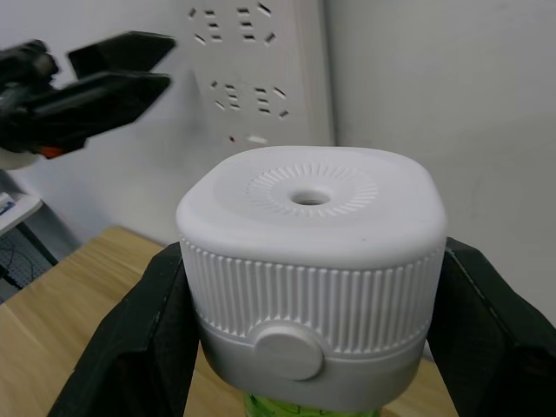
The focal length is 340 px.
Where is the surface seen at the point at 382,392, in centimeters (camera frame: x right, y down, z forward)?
(2.1, 3.8, 6.9)

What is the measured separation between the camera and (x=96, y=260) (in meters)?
0.545

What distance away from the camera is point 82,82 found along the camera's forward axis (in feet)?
0.636

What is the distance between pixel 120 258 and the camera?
0.535 meters

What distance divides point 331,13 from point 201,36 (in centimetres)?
7.5

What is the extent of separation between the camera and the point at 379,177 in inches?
3.19

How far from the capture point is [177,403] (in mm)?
68

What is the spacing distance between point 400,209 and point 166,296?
0.048m

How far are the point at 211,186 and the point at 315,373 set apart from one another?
46mm

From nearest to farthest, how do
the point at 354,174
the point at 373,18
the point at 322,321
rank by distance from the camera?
1. the point at 322,321
2. the point at 354,174
3. the point at 373,18

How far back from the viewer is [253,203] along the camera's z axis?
71mm

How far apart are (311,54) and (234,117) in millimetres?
69

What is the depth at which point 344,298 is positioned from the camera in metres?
0.059

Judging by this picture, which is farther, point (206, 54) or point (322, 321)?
point (206, 54)

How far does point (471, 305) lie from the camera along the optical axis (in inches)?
2.58

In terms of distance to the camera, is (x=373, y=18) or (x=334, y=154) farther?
(x=373, y=18)

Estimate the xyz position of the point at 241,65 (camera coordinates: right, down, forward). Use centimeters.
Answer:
(-2.1, -8.1, 19.4)

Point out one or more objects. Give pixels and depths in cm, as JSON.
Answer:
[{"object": "mosquito repellent heater", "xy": [312, 269], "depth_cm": 5.7}]
